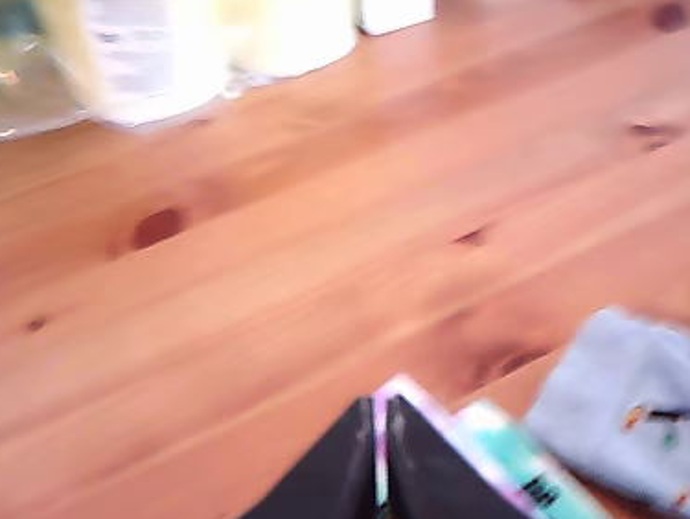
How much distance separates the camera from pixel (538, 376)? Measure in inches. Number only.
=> 15.9
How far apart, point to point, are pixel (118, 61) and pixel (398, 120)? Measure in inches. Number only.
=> 7.3
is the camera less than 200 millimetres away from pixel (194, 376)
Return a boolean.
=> false
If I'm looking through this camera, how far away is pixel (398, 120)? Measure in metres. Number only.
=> 0.555
